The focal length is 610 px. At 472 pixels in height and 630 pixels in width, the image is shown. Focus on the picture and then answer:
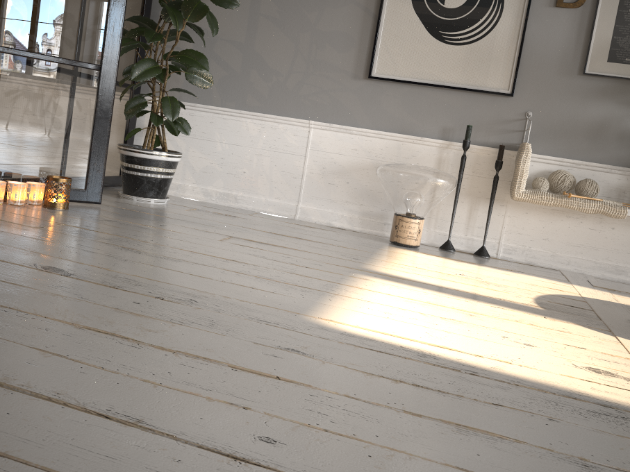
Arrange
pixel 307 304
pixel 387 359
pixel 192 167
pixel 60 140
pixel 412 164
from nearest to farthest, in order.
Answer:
pixel 387 359 → pixel 307 304 → pixel 60 140 → pixel 412 164 → pixel 192 167

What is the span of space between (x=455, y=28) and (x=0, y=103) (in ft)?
7.72

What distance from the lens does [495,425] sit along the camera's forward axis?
1.17 m

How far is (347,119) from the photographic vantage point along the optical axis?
11.8 feet

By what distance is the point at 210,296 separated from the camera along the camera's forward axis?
1.73 m

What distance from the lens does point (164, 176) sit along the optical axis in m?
3.37

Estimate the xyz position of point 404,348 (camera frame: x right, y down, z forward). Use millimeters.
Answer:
(223, 278, 1556)

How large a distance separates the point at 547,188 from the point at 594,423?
2.16 metres

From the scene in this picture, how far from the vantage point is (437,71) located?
341cm

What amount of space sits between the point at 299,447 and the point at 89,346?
505 millimetres

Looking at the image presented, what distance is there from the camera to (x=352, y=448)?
1.00m

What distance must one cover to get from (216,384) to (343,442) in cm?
28

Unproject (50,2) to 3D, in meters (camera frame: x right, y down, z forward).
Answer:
(-1.19, -1.05, 2.69)

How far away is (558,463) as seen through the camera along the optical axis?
3.50 feet

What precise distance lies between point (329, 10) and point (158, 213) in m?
1.57

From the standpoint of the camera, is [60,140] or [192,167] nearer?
[60,140]

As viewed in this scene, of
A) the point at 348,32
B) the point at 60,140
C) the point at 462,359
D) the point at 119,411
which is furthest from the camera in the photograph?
the point at 348,32

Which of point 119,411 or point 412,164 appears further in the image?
point 412,164

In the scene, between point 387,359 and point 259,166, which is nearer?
point 387,359

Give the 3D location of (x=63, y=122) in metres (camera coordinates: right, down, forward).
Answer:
(-1.17, -0.53, 2.82)

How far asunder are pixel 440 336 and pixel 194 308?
666 mm

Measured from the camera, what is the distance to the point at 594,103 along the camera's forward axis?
10.7ft

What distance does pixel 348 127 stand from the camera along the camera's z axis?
357 cm
